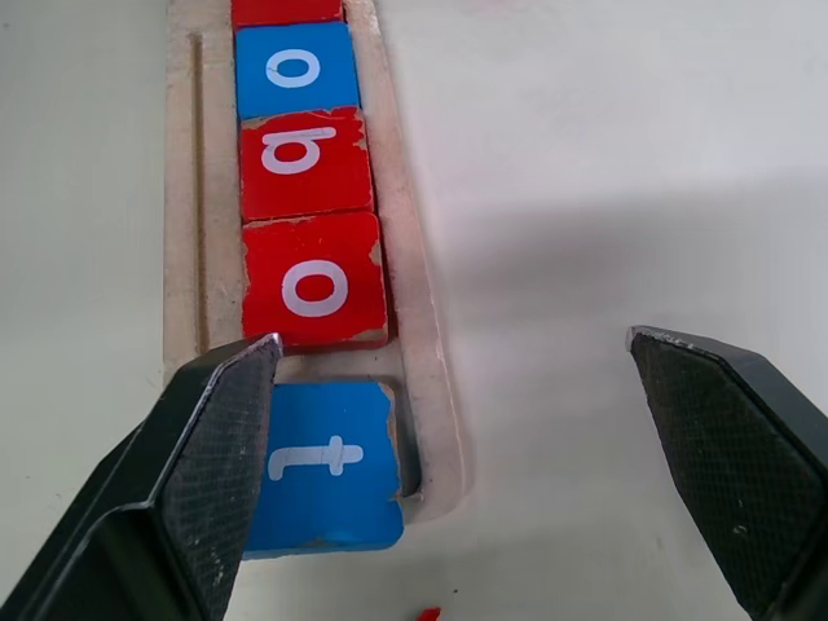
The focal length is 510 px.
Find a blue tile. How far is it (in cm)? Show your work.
Position in the image: (298, 67)
Edge pixels: (237, 74), (353, 64)
Apparent size = √((353 - 237)² + (74 - 64)²) = 116 px
Real size ≈ 3.1 cm
Depth = focal length · real size / apparent size = 510 · 3.1 / 116 = 13.6 cm
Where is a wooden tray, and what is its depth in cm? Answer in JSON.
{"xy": [202, 223], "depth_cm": 12.5}
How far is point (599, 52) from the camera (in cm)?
15.8
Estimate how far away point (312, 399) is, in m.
0.101
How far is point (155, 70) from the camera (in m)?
0.143
